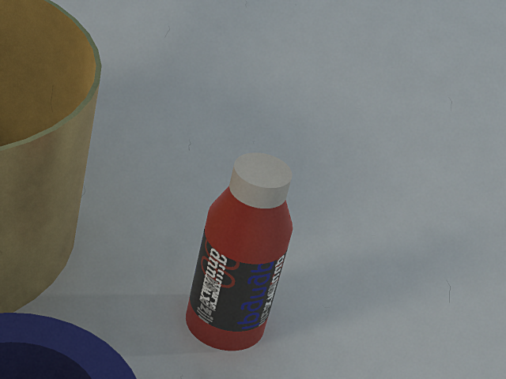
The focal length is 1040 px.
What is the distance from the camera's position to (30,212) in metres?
0.52

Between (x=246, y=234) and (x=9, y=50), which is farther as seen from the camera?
(x=9, y=50)

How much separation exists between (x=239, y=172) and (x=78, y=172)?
0.09m

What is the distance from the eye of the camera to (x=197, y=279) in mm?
557

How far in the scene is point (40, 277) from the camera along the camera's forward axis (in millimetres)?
564

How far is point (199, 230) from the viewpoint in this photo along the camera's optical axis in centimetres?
64.7

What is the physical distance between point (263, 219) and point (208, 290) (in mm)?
56

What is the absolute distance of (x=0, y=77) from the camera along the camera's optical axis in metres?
0.65

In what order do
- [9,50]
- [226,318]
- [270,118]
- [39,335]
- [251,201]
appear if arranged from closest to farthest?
1. [39,335]
2. [251,201]
3. [226,318]
4. [9,50]
5. [270,118]

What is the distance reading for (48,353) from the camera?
481mm

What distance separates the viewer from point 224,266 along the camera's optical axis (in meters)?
0.54

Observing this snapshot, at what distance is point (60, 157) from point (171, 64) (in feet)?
0.97

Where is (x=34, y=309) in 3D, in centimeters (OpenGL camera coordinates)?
(-11.9, -6.5, -56.4)

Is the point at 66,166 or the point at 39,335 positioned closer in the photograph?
the point at 39,335

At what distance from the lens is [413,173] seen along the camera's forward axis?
0.75 metres

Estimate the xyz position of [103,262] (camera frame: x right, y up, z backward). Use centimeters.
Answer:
(-8.7, -4.3, -60.5)

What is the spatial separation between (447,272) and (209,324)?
18.1 centimetres

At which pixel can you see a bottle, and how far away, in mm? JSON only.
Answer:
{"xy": [241, 255], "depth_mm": 528}
